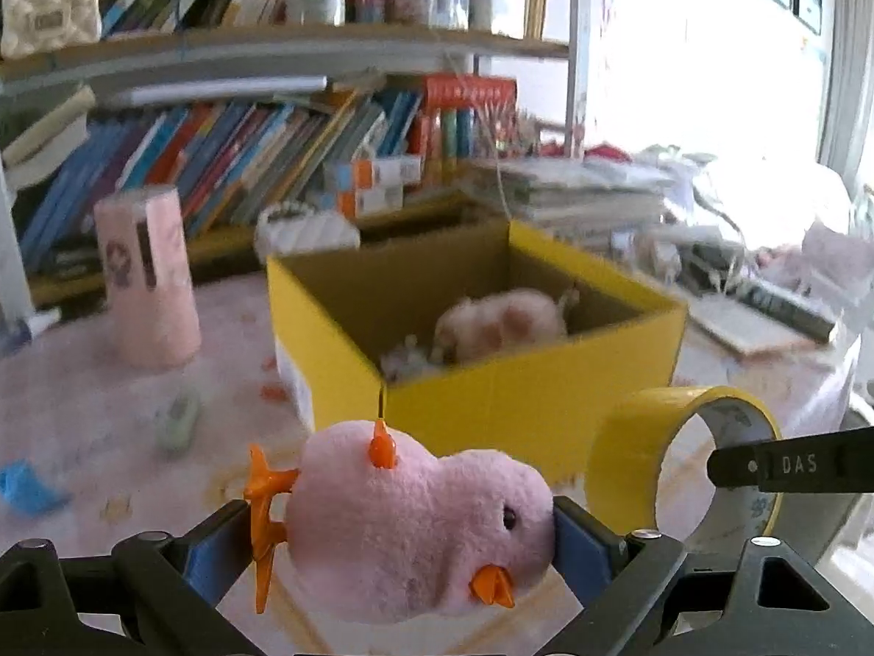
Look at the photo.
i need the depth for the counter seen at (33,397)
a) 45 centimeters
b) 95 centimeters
a) 45 centimeters
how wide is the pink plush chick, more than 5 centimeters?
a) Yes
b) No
b) No
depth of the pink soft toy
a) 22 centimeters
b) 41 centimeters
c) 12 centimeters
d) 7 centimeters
b) 41 centimeters
